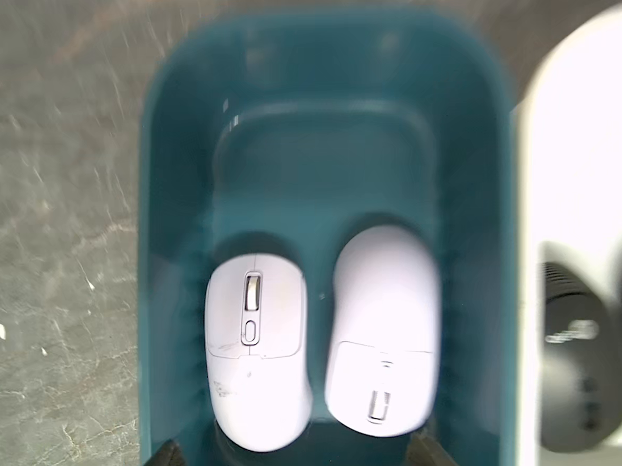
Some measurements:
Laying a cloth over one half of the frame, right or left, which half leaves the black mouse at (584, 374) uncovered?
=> left
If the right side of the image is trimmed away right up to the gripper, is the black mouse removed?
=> yes
